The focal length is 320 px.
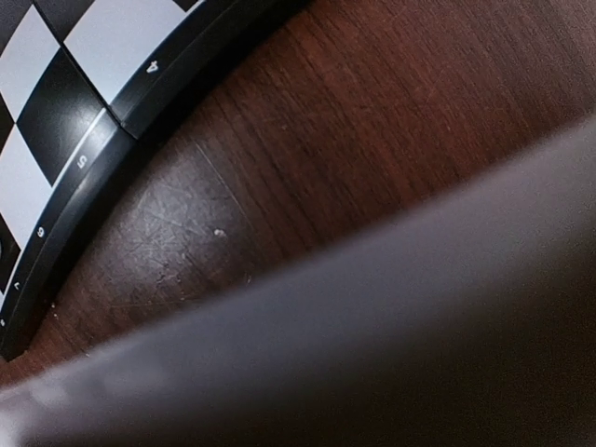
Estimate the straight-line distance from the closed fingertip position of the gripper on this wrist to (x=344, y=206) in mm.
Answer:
60

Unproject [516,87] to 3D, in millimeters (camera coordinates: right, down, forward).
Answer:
(64, -40, 73)

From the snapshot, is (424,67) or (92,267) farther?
(92,267)

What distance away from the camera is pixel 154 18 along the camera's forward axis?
0.06 meters

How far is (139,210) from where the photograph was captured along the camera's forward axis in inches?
3.56

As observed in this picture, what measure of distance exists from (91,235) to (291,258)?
0.07 m

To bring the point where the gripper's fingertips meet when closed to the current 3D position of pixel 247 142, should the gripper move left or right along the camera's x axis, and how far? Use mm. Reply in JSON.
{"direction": "left", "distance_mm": 17}

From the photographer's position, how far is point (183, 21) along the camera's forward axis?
64 mm

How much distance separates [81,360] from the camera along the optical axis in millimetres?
106

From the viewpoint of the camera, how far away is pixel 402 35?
0.244 feet

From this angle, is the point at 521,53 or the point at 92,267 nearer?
the point at 521,53

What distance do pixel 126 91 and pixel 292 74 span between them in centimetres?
4.5

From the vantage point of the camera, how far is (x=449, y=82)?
76mm

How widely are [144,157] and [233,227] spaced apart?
0.109ft

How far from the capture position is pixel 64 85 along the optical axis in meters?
0.07

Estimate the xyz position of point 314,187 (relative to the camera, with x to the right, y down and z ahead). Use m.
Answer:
(0.003, -0.009, 0.085)

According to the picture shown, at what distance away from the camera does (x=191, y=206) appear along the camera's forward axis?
8.9 centimetres

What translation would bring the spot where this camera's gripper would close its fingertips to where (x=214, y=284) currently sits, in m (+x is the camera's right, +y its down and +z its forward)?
(-0.028, -0.035, 0.000)

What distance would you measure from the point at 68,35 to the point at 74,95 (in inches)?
0.84

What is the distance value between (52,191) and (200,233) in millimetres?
50

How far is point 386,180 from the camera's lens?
0.08 m

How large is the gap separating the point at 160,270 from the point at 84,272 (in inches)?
1.41

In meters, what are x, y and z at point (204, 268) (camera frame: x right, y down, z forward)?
(-0.030, 0.014, 0.092)

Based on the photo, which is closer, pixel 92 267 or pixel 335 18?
pixel 335 18
